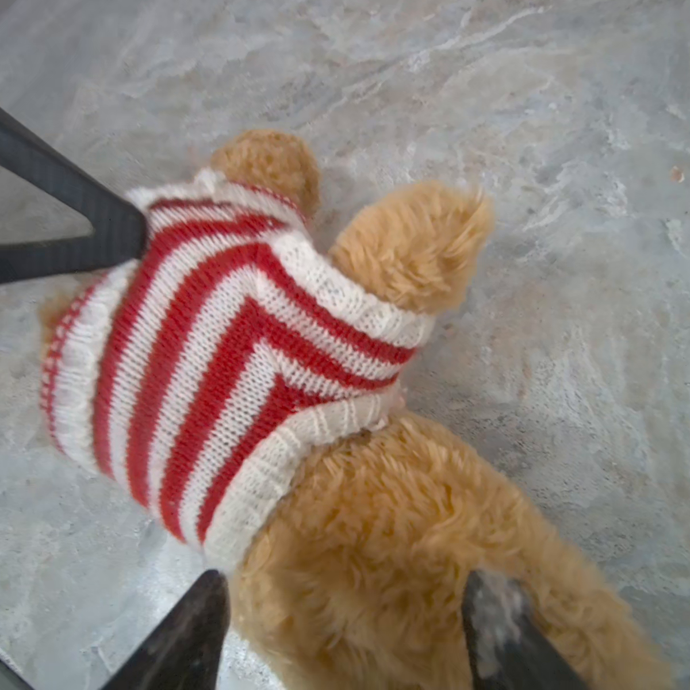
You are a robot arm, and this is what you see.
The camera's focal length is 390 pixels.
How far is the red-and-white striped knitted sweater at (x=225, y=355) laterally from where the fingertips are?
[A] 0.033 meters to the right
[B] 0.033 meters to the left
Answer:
B
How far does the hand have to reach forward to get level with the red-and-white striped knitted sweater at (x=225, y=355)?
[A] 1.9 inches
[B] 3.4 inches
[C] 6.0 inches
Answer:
A
